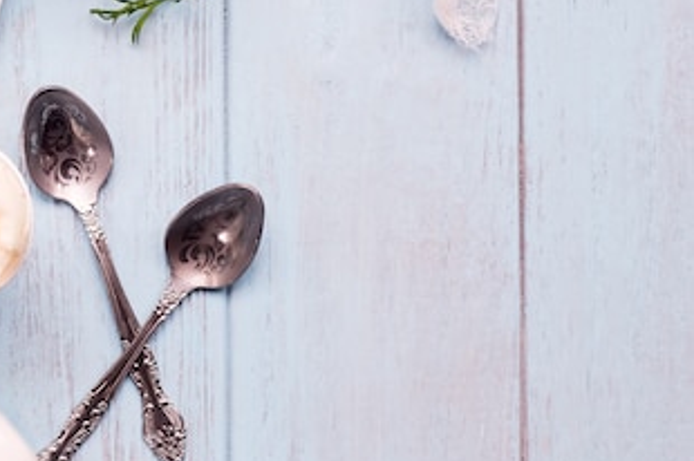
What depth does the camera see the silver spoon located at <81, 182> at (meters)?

about 0.671 m

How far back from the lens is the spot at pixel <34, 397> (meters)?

about 0.676 m

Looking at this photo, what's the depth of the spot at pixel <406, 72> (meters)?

about 0.682 m

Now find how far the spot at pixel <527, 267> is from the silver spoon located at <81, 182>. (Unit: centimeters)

about 15.1 cm

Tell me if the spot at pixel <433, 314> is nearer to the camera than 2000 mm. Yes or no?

yes

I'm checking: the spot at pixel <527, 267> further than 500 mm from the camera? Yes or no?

yes

